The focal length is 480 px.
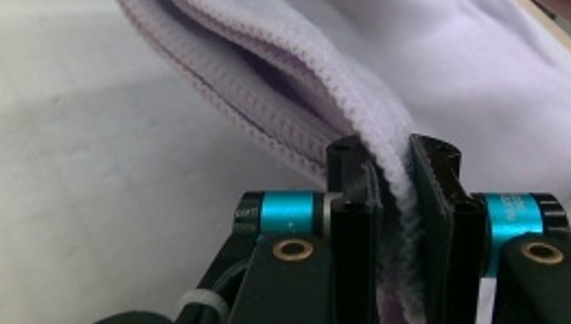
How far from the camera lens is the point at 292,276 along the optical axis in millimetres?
65

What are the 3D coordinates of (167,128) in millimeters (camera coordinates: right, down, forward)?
(-47, -14, 202)

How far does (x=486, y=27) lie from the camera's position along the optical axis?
1.196 feet

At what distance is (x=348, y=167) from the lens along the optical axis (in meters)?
0.087

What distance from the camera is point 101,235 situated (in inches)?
6.45

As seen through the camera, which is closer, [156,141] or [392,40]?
[156,141]

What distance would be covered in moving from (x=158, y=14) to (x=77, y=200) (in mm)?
81

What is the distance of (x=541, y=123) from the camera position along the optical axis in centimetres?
30.8

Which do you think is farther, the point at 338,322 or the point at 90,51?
the point at 90,51

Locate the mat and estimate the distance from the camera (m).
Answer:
[14,110], 0.182 m

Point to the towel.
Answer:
[340,33]

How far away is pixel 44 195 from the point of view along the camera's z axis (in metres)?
0.166

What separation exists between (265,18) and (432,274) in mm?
63

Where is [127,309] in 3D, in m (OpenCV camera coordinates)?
(-0.047, 0.045, 0.152)

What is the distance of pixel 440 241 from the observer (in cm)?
7.7

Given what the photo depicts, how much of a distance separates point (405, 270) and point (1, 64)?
0.176 metres

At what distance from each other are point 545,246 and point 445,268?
0.016 metres

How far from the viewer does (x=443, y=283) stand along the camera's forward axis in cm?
7.7

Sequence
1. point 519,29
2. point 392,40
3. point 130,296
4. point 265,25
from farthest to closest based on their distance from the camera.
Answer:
point 519,29 > point 392,40 > point 130,296 > point 265,25
